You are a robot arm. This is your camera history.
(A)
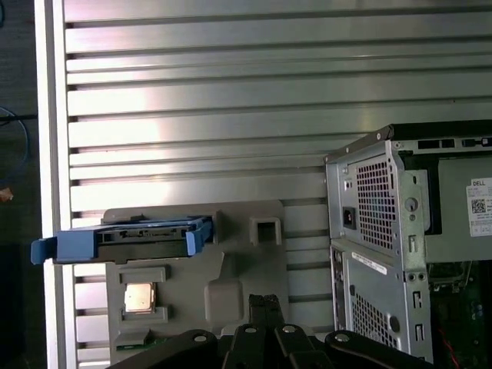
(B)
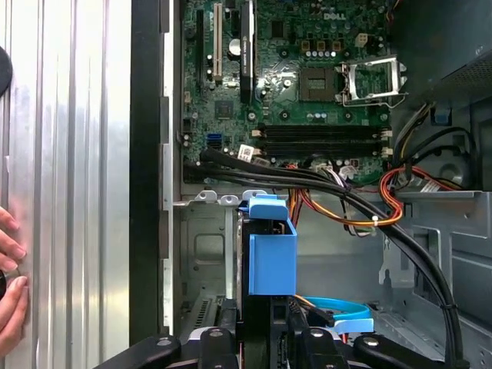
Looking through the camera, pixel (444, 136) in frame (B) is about 367 mm away.
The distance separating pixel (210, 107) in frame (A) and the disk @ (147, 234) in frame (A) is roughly 209 mm.
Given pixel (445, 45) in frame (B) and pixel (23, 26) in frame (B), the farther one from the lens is pixel (23, 26) in frame (B).
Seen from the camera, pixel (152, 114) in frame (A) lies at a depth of 377 mm.
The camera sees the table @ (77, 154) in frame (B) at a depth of 369 mm.
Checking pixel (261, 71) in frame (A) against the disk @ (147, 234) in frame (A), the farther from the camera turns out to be pixel (261, 71) in frame (A).
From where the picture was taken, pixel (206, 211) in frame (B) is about 363 mm away.
